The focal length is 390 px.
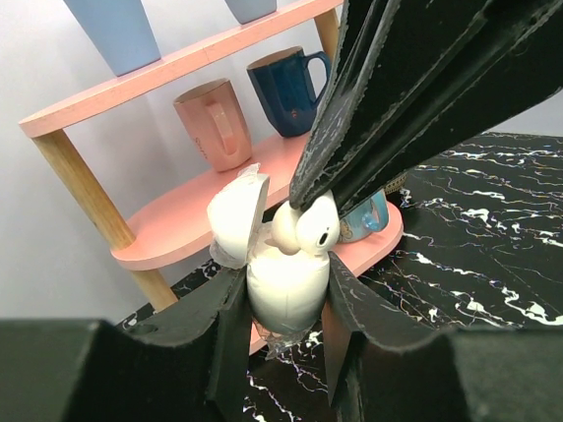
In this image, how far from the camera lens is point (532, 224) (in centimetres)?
51.8

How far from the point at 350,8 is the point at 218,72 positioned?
595mm

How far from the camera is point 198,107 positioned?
48.2cm

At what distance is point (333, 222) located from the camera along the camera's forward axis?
0.350 feet

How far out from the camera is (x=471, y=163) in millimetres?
700

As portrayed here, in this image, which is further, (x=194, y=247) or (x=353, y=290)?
(x=194, y=247)

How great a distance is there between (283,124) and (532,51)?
1.588 feet

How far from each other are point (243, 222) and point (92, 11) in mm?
431

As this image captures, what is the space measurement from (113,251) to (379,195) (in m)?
0.34

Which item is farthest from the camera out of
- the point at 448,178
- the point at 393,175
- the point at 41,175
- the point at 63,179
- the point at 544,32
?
the point at 448,178

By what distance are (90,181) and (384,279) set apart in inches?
15.39

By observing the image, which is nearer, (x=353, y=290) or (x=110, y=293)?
(x=353, y=290)

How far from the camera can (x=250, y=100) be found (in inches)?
28.38

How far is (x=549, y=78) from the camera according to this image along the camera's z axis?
8.8cm

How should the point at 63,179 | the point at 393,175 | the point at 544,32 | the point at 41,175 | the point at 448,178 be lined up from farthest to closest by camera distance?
the point at 448,178 → the point at 41,175 → the point at 63,179 → the point at 393,175 → the point at 544,32

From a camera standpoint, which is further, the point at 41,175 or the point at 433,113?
the point at 41,175

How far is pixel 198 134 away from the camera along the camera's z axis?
1.657 ft

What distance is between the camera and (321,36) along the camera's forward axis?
1.653 ft

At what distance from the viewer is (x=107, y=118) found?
0.58 metres

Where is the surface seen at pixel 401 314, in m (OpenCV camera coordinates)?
(0.026, 0.023, 0.083)

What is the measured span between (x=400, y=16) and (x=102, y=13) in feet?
1.45

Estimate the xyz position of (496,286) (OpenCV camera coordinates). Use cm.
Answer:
(26.2, 9.2, 45.7)

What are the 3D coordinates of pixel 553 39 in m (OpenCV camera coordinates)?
(0.060, -0.038, 0.082)
